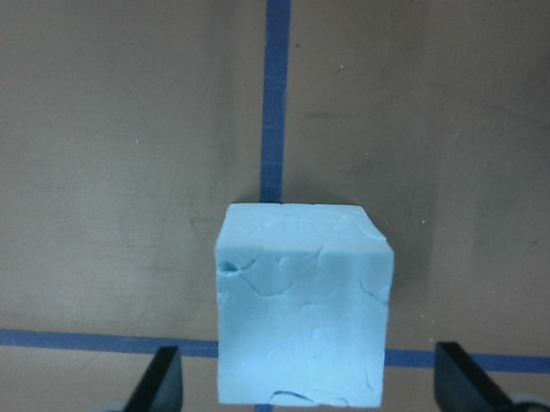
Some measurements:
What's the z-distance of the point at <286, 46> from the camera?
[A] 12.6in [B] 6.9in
[B] 6.9in
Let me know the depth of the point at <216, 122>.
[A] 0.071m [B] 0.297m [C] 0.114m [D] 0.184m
[D] 0.184m
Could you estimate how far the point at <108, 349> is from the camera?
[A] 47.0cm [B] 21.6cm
[B] 21.6cm
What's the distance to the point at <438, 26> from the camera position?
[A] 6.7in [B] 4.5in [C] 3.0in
[A] 6.7in
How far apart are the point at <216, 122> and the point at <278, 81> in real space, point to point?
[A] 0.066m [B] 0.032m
[B] 0.032m
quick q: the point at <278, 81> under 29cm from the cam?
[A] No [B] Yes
[B] Yes
